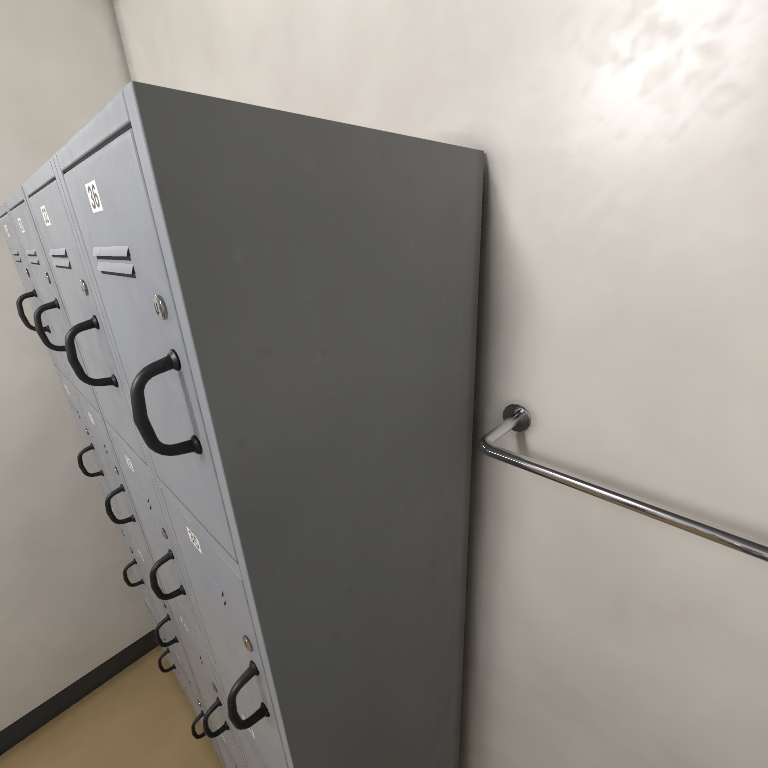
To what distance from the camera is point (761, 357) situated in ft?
1.37

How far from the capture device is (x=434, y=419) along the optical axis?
61.1cm

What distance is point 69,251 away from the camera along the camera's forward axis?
1.765 ft

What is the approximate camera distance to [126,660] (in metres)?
1.66

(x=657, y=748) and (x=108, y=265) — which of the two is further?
(x=657, y=748)

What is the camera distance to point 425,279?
20.36 inches

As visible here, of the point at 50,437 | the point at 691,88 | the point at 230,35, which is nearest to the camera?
the point at 691,88

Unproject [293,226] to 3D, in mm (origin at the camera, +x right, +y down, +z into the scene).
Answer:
(-84, -146, 359)

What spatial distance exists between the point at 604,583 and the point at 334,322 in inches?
23.80

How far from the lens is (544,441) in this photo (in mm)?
626

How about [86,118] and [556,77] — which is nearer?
[556,77]

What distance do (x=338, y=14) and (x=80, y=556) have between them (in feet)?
6.02

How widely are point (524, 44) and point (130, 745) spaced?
88.99 inches

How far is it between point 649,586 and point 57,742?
6.841 feet

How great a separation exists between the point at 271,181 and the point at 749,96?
0.46 metres

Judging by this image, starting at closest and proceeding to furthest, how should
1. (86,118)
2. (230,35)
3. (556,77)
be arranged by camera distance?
1. (556,77)
2. (230,35)
3. (86,118)

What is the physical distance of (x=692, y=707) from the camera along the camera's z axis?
58.9cm

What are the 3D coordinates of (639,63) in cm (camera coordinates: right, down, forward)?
(27.4, -34.4, 41.5)

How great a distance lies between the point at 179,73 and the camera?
104.4 centimetres

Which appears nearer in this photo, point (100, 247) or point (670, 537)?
point (100, 247)

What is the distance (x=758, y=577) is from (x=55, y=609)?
2016mm

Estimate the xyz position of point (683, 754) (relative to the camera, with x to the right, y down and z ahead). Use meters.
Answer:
(0.482, 0.596, 0.623)

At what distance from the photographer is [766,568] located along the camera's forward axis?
472 millimetres
